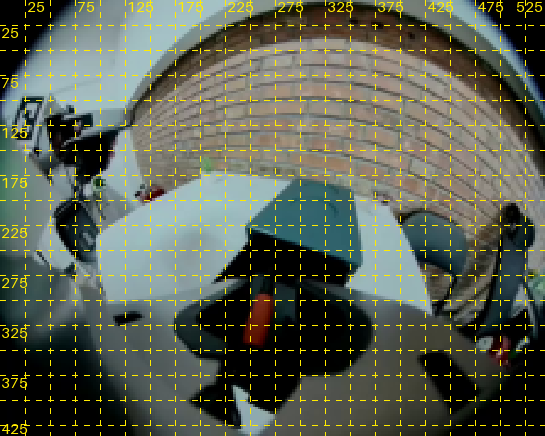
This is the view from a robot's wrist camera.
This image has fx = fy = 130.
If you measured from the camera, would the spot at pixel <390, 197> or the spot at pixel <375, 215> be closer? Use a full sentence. From the camera's viewpoint, the closer of the spot at pixel <390, 197> and the spot at pixel <375, 215> is the spot at pixel <390, 197>.
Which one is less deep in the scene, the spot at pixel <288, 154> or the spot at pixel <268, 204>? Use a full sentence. For the spot at pixel <288, 154> versus the spot at pixel <268, 204>, closer to the camera is the spot at pixel <268, 204>.
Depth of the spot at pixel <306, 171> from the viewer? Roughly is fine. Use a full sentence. In camera coordinates, the spot at pixel <306, 171> has a depth of 46 centimetres.
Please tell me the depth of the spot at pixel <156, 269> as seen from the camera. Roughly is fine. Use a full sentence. The z-distance from the camera to the spot at pixel <156, 269> is 18 centimetres.
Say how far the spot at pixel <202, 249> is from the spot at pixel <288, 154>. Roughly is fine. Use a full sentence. Taking depth into account, the spot at pixel <202, 249> and the spot at pixel <288, 154> are 42 centimetres apart.
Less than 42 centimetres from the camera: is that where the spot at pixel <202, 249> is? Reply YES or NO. YES
